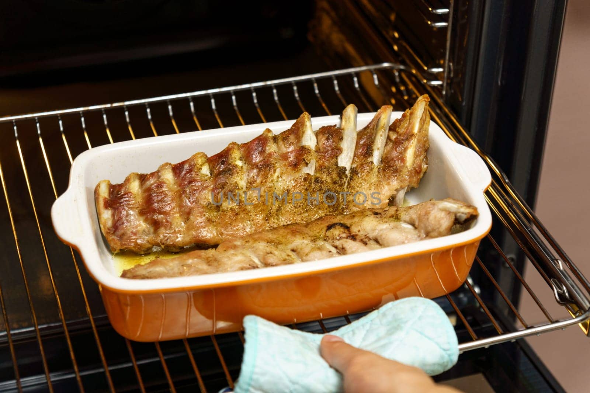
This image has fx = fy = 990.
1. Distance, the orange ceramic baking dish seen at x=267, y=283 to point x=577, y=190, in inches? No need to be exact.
16 in
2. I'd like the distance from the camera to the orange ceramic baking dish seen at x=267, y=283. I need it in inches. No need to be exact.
30 in
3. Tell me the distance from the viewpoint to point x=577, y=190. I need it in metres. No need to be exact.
1.00 m
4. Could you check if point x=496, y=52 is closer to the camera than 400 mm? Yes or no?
No
